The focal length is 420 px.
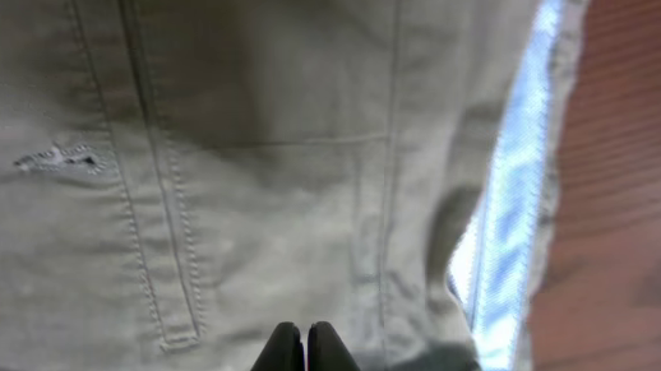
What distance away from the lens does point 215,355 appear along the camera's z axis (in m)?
0.170

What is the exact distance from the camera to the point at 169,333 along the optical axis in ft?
0.535

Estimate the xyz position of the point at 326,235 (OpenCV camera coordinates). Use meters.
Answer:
(-0.002, 0.020, 0.167)

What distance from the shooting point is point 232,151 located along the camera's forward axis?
5.89 inches

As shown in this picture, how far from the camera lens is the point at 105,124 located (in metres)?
0.136

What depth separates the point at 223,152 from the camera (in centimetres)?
14.9

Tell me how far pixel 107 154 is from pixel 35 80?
0.031 metres

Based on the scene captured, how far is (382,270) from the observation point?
0.573 feet

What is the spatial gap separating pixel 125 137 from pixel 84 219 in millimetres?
35

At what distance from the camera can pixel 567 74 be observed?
169 millimetres

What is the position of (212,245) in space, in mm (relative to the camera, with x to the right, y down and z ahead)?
(-46, 23, 157)

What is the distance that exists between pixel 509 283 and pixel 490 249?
2.3cm

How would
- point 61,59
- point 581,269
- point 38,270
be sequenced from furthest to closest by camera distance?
point 581,269, point 38,270, point 61,59

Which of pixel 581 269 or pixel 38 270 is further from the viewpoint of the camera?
pixel 581 269

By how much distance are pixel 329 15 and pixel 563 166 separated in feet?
0.392

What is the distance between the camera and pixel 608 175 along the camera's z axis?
0.625 feet

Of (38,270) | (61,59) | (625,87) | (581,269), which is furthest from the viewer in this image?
(581,269)

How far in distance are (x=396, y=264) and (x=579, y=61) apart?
0.108 meters

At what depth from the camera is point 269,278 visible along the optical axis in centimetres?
16.7

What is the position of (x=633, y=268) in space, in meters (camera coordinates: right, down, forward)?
(0.151, 0.042, 0.214)

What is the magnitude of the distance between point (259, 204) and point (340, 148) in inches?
1.47

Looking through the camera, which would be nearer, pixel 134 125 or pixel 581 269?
pixel 134 125

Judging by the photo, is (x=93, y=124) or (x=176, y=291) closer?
(x=93, y=124)
